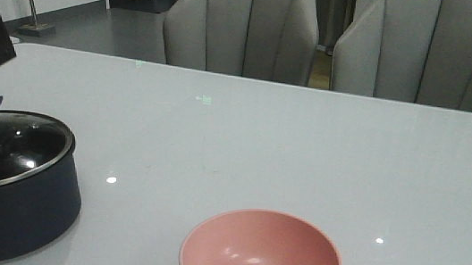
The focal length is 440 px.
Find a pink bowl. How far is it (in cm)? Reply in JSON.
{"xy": [247, 247], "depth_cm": 41.2}
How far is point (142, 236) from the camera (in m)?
0.474
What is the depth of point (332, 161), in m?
0.633
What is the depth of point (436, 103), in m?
1.214
